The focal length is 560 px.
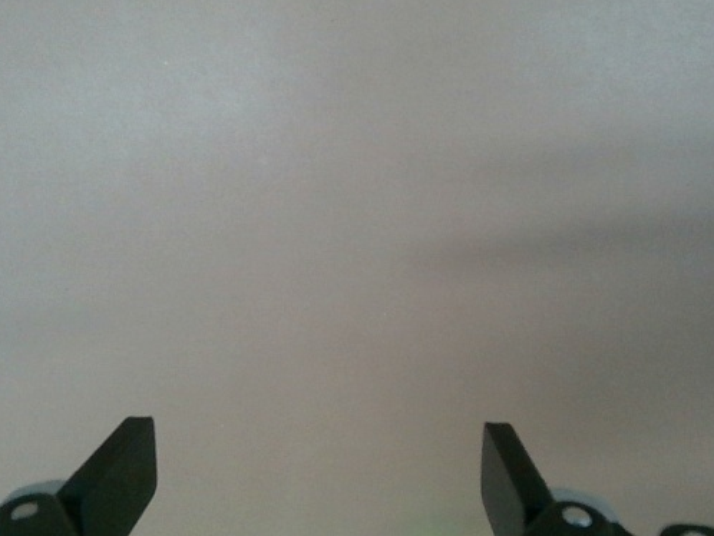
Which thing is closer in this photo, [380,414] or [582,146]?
[582,146]

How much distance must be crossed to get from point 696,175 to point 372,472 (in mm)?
473

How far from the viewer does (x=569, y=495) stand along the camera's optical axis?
0.648 m

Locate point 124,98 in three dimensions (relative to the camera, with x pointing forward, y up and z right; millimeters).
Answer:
(551, 172, -235)

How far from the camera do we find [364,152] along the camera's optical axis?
0.561 metres

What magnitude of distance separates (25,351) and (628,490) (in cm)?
70.4

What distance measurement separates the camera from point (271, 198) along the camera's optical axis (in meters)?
0.574

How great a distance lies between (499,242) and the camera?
580 millimetres

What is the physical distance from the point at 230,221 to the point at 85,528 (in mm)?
479

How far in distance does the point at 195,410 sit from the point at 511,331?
362 mm

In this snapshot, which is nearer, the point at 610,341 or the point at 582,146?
the point at 582,146

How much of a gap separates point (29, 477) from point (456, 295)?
0.543m

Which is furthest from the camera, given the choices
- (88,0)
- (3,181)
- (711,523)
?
(711,523)

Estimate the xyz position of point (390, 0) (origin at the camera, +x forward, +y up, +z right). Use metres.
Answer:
(0.524, 0.258, 0.033)

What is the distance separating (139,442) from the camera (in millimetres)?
143

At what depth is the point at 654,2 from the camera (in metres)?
0.519

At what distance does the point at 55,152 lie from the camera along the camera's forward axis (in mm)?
566

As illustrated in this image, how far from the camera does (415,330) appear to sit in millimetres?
605

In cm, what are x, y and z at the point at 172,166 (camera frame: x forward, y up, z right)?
(56.8, 10.5, -19.0)

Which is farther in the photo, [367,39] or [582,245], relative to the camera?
[582,245]

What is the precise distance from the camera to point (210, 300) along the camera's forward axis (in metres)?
0.602

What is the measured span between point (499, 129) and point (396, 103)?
0.107m

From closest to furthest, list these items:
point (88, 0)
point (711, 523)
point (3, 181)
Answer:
point (88, 0) → point (3, 181) → point (711, 523)
